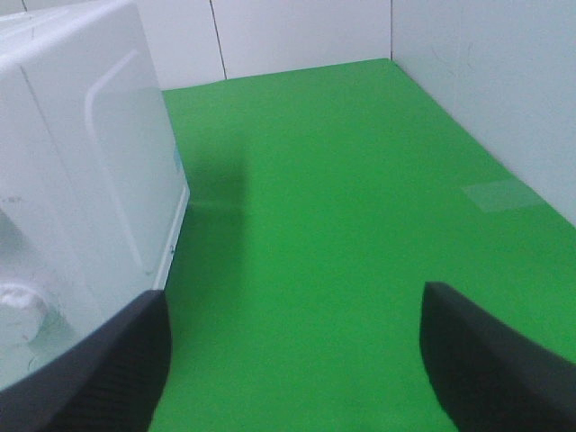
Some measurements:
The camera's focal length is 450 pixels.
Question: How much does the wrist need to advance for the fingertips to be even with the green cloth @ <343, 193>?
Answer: Roughly 41.2 centimeters.

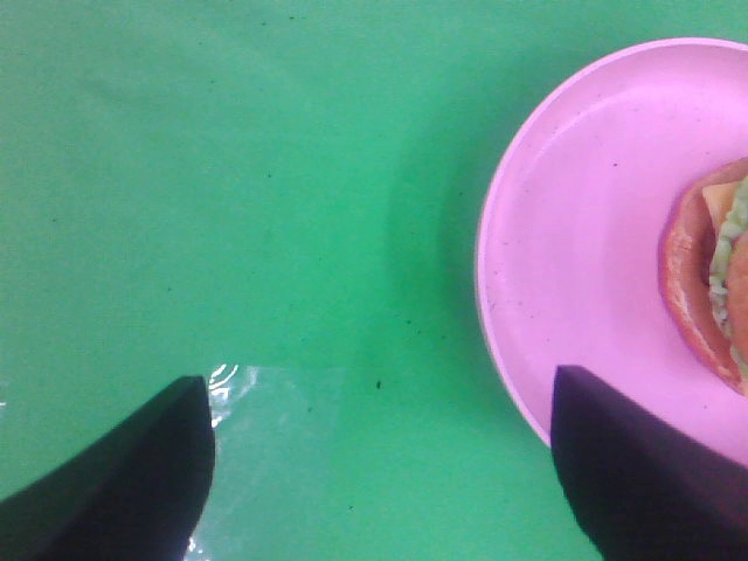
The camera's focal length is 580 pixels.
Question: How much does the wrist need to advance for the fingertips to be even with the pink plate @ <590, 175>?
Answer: Roughly 17.7 centimeters.

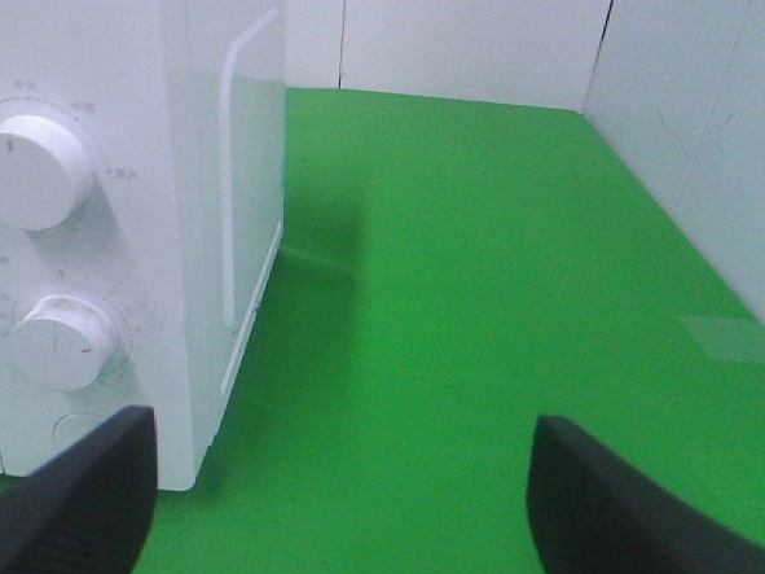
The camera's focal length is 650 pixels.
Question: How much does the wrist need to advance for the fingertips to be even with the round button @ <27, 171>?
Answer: Roughly 11.8 centimeters.

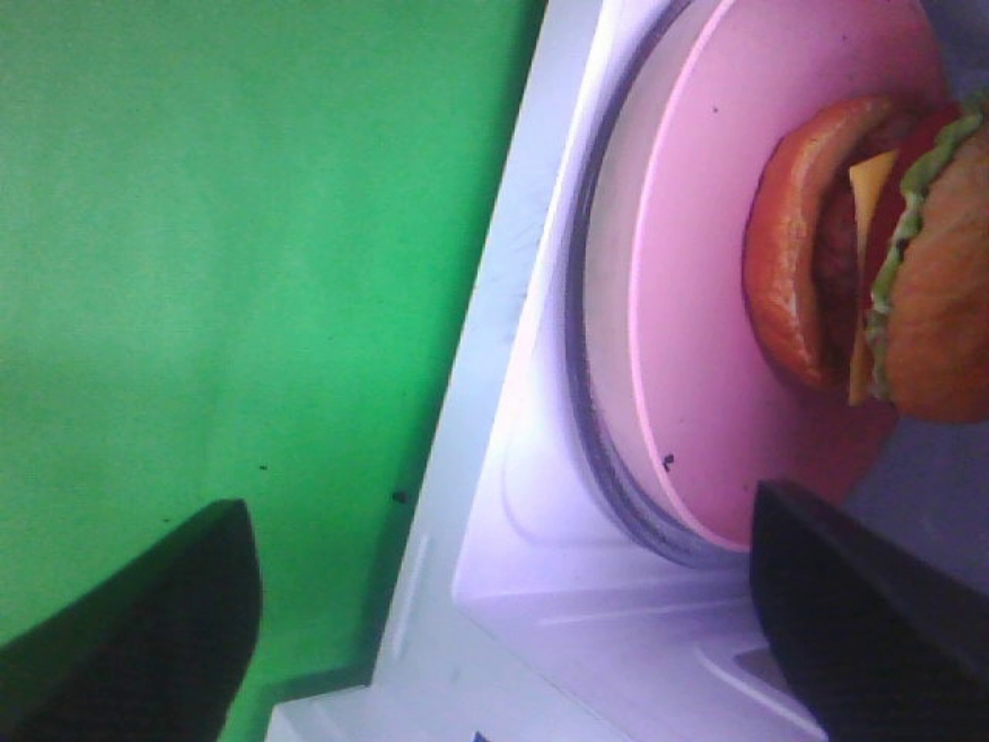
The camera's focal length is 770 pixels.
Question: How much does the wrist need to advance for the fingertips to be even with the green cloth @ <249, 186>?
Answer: Roughly 12.8 centimeters.

